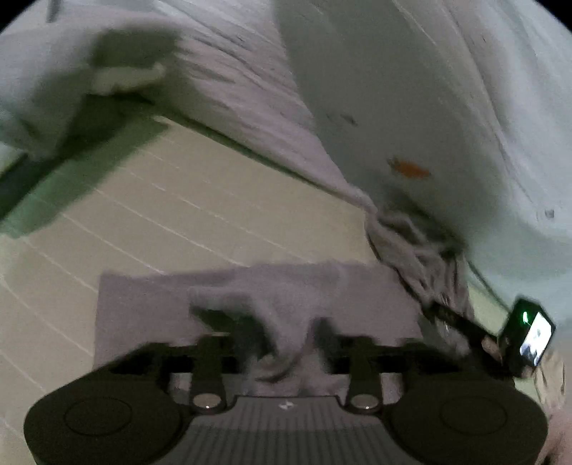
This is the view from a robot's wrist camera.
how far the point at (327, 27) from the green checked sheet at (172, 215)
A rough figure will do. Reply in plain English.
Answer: The straight-line distance between the point at (327, 27) and the green checked sheet at (172, 215) is 30 cm.
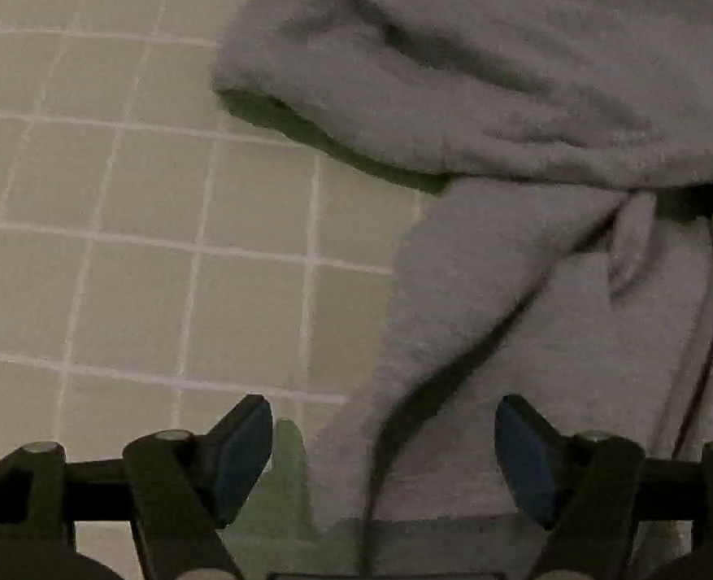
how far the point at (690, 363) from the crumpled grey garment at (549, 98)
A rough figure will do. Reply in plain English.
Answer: The straight-line distance between the point at (690, 363) and the crumpled grey garment at (549, 98) is 11 cm.
